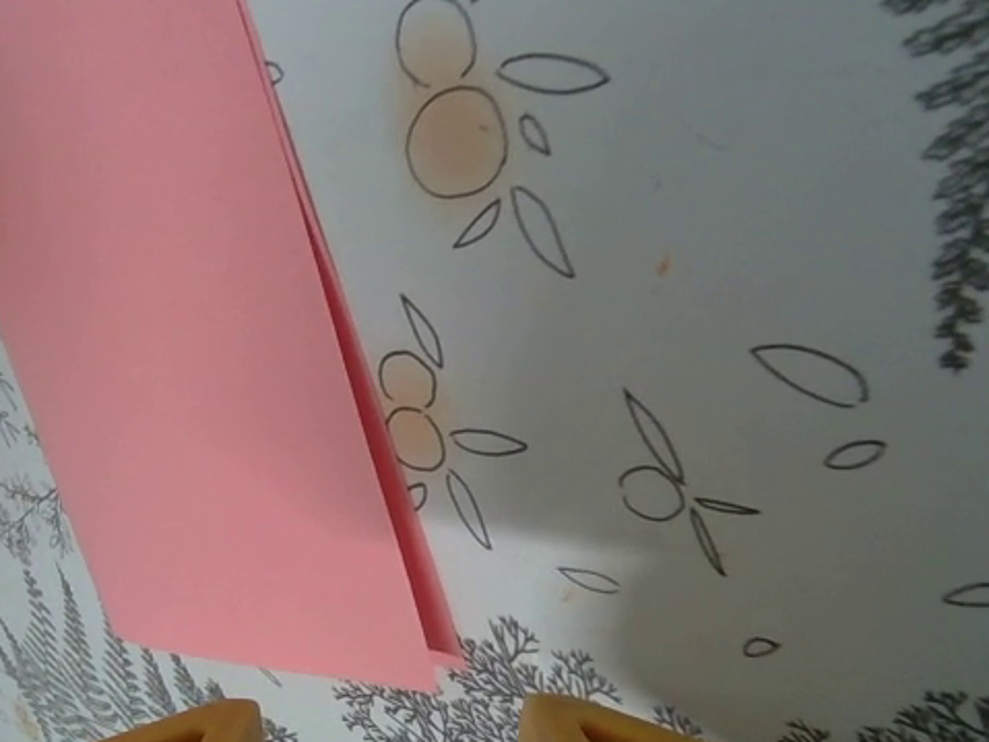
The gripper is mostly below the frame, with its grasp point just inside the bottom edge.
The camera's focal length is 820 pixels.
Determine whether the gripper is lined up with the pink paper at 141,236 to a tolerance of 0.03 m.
No.
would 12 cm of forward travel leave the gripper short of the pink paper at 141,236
No.
